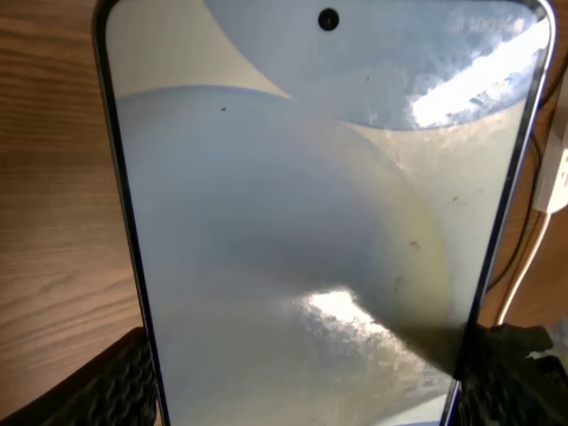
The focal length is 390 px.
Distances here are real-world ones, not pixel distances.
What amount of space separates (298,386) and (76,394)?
0.049 meters

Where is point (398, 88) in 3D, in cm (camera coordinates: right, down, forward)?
(2.0, -2.2, 6.6)

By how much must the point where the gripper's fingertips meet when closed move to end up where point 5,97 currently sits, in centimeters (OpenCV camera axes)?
(-16.2, -10.0, 12.8)

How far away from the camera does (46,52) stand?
0.734ft

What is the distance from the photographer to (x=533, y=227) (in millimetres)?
572

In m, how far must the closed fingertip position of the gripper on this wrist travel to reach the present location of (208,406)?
0.025

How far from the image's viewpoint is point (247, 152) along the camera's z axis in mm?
71

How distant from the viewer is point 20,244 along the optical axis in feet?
0.846

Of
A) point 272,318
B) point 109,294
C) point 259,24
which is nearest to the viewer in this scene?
point 259,24

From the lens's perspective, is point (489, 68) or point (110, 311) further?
point (110, 311)

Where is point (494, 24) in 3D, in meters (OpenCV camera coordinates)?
(0.035, -0.031, 0.062)

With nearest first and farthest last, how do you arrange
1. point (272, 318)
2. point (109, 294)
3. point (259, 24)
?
1. point (259, 24)
2. point (272, 318)
3. point (109, 294)

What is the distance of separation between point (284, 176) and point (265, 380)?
51 mm

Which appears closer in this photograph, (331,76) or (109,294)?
(331,76)

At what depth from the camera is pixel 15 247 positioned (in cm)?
25.7

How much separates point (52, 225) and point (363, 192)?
0.838 feet

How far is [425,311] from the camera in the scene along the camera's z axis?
0.084 m

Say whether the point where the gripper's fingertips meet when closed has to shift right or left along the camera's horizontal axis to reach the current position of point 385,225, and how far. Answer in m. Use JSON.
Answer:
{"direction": "right", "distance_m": 0.019}

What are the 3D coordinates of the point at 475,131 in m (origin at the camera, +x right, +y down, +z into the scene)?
(0.035, -0.015, 0.069)

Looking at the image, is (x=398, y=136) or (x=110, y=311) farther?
(x=110, y=311)

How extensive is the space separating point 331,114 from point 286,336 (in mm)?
50

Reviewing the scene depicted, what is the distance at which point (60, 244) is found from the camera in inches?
10.61

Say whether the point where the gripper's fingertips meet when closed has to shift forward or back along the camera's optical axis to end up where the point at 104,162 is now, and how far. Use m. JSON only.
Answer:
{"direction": "forward", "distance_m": 0.166}

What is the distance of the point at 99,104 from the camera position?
0.809 ft

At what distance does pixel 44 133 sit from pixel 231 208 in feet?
0.717

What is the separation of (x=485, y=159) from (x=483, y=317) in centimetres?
64.0

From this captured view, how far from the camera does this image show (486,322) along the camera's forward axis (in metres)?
0.624
